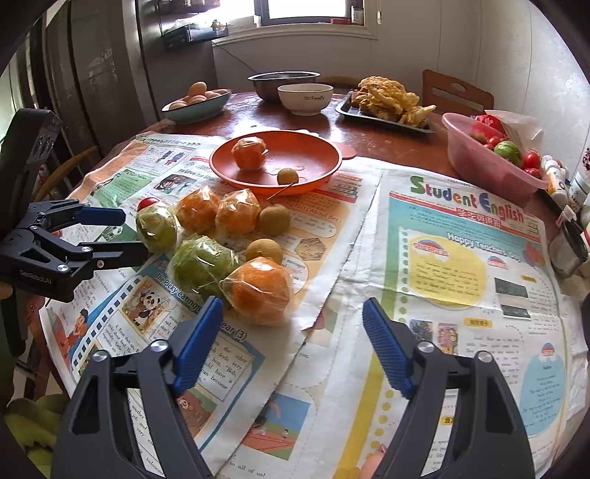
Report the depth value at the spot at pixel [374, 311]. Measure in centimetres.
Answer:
Roughly 9.8 cm.
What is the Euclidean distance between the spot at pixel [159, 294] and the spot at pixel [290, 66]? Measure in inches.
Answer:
51.3 in
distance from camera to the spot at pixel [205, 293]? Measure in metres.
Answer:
0.125 m, roughly.
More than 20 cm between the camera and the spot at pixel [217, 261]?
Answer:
nope
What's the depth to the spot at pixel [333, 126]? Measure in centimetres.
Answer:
36.6 cm from the camera.
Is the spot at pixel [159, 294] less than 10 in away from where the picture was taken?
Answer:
yep
